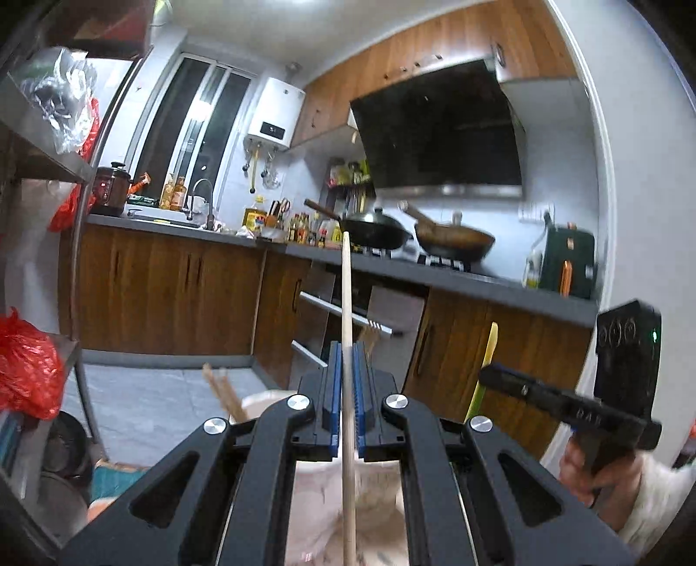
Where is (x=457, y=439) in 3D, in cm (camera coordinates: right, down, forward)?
(3.4, 4.6, 6.6)

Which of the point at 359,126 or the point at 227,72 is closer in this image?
the point at 359,126

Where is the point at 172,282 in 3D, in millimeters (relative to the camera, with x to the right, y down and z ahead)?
(-881, -15, 1172)

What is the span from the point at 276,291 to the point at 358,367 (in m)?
1.28

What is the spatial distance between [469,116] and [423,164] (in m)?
0.37

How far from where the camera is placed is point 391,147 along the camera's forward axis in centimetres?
128.6

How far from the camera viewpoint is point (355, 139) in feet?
4.72

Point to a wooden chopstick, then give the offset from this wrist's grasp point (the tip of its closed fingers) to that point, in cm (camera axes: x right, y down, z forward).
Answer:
(346, 296), offset (0.1, -2.8, 2.3)

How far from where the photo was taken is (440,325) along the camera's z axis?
637mm

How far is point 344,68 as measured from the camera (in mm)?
1402

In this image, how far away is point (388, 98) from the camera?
3.655 ft

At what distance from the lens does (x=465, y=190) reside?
111.9 cm

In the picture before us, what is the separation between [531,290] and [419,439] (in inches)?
21.21

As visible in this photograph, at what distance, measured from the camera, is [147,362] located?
3.698 ft

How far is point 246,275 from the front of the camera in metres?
1.44

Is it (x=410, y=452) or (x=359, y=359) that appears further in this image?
(x=359, y=359)

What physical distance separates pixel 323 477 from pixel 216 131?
229.1 cm

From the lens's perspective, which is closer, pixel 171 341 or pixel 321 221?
pixel 171 341
